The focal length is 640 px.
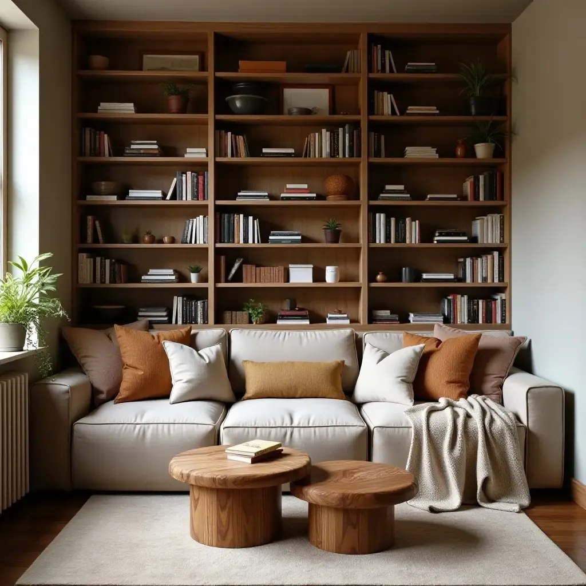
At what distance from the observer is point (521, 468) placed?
11.1 ft

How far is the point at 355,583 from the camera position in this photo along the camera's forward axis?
2.44 metres

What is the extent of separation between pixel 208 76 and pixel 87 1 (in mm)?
898

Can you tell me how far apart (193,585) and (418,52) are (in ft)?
13.1

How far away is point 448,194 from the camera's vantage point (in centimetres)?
482

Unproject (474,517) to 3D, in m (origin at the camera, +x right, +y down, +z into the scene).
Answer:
(0.89, 1.10, 3.16)

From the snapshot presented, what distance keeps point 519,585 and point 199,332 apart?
251cm

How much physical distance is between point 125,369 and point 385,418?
1.57m

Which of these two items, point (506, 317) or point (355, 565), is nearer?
point (355, 565)

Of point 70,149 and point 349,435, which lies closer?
point 349,435

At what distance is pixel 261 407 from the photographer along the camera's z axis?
366 centimetres

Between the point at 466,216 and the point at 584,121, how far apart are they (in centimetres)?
150

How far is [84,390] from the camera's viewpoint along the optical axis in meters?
3.71

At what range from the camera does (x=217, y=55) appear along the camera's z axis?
482 centimetres

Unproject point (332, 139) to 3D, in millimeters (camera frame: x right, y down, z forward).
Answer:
(288, -1112, 4660)

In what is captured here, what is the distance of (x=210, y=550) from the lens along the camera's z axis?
2748mm

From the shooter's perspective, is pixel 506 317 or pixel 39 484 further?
pixel 506 317

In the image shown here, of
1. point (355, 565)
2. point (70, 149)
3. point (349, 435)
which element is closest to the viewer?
point (355, 565)

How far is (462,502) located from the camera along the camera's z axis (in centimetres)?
335

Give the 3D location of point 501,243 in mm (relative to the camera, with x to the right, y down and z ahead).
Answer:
(1504, -357, 4641)

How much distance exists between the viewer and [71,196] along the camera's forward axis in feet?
14.8

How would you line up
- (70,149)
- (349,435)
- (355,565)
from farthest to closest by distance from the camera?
(70,149) > (349,435) > (355,565)

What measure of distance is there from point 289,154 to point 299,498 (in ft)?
8.85
